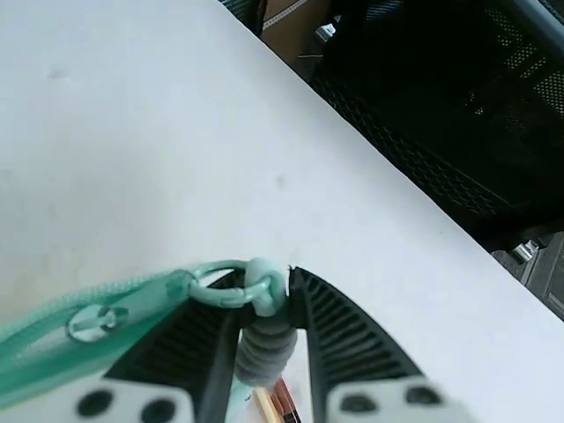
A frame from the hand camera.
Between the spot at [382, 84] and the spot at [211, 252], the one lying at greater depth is the spot at [382, 84].
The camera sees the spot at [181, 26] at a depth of 45.3 centimeters.
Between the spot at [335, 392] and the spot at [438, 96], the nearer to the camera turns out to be the spot at [335, 392].
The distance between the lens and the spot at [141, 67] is 41.1 centimeters.
